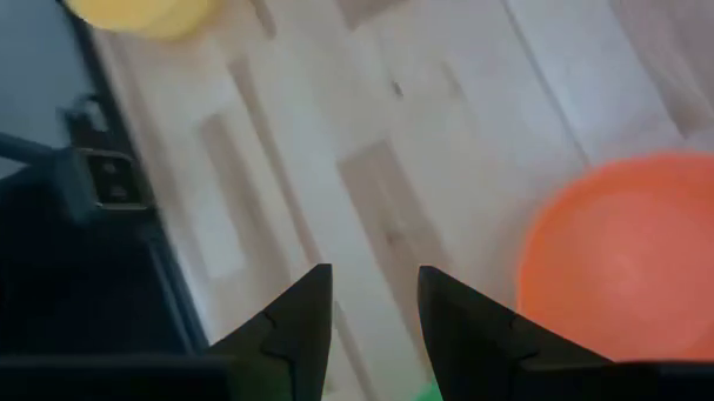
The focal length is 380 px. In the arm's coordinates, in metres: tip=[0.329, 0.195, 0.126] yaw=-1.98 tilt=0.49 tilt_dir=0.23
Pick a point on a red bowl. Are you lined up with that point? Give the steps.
Red bowl: at (620, 265)
Going straight down, the gripper lands at: (422, 252)
Gap right in the image ≈ 0.105 m
Gap up in the image ≈ -0.005 m
Image right, in the arm's axes = (cos(yaw), sin(yaw)) = (cos(-1.98), sin(-1.98)) = (-0.398, -0.917)
Image up, in the arm's axes = (-sin(yaw), cos(yaw)) = (0.917, -0.398)
Move = gap right · image right + gap up · image up = 0.105 · (-0.398, -0.917) + (-0.005) · (0.917, -0.398) = (-0.046, -0.094) m
New position = tip + move = (0.329, 0.195) + (-0.046, -0.094) = (0.283, 0.101) m
Distance to move = √((-0.046)² + (-0.094)²) = 0.105 m
Lined up (within 0.02 m)? 0.105 ≥ 0.02, so no
